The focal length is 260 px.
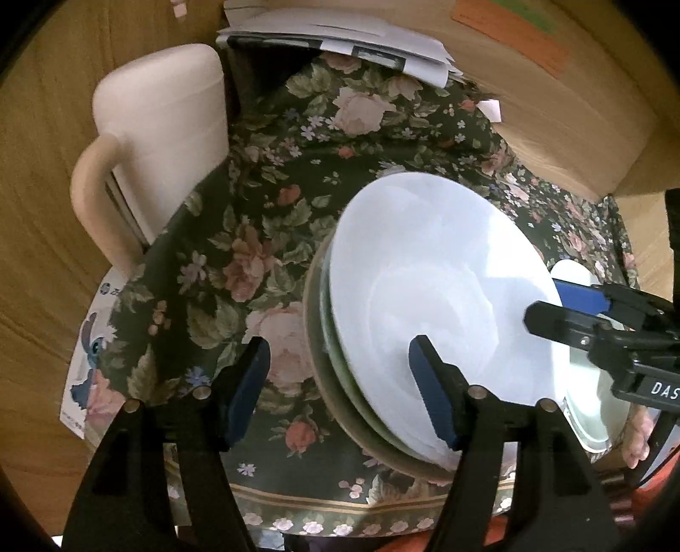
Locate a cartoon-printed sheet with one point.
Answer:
(93, 339)

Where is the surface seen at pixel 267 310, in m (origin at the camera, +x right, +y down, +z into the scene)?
(-0.044, 0.023, 0.157)

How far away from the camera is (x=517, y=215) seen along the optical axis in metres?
0.275

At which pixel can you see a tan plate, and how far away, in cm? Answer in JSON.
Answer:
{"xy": [314, 339], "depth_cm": 9.4}

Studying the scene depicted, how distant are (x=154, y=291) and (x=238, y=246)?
0.077 metres

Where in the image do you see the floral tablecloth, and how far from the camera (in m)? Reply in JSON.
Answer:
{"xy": [264, 204], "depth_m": 0.211}

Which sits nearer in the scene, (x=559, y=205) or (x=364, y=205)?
(x=364, y=205)

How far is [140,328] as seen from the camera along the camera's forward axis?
9.8cm

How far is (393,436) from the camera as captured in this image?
73 millimetres

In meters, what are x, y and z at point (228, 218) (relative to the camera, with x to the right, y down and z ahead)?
(-0.073, -0.036, 0.159)

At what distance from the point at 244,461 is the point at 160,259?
0.121 m

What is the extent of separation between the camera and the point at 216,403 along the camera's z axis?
0.067 m

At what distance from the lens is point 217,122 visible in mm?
121

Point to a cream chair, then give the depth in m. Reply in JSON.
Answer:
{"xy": [157, 140], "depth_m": 0.094}

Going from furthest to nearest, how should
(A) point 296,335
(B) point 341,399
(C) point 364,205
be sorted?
(A) point 296,335 > (C) point 364,205 > (B) point 341,399

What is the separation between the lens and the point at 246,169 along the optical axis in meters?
0.187

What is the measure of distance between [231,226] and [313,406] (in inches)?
4.90

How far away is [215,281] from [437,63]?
9.84 inches

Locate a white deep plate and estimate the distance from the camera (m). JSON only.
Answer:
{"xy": [446, 297], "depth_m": 0.142}

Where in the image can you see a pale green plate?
(595, 407)

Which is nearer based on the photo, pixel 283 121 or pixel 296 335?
pixel 296 335

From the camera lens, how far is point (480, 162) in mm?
313

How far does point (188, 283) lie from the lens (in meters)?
0.135
